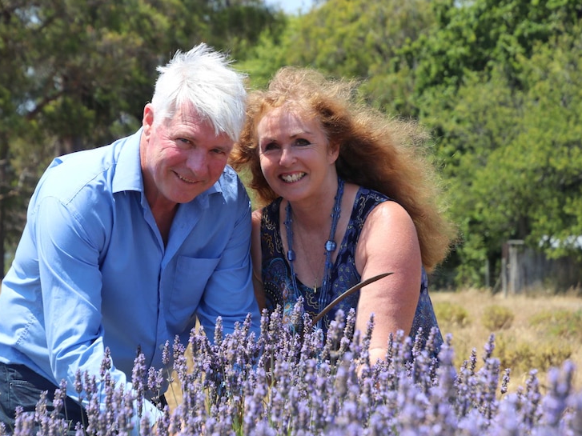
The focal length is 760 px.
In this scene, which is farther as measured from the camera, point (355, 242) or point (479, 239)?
point (479, 239)

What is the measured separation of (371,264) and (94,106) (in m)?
20.0

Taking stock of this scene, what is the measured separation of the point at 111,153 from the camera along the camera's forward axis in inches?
117

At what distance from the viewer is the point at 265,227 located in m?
3.61

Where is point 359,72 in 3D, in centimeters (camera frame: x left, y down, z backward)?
(-253, -542, -2830)

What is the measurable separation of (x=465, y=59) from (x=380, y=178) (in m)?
19.8

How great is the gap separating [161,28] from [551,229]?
1092 centimetres

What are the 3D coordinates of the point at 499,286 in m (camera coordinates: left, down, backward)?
(-5.63, 1.86, -20.54)

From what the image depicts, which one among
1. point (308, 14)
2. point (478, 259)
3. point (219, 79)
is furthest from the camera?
point (308, 14)

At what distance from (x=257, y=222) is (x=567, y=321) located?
5.81 metres

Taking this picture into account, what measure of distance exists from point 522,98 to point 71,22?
11231 mm

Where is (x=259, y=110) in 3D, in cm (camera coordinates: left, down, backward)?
(14, -48, -341)

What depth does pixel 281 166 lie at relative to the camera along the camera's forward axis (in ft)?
10.8

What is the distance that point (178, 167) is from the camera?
2818mm

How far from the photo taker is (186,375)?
2072mm

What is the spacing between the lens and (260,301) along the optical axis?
3538 millimetres

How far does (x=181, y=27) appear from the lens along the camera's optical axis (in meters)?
19.8

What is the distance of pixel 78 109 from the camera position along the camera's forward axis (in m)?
19.2

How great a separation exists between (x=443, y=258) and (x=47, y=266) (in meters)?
2.00

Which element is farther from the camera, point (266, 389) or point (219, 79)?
point (219, 79)

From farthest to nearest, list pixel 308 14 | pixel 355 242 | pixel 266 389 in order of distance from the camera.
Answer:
pixel 308 14, pixel 355 242, pixel 266 389

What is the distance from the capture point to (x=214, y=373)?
235 cm
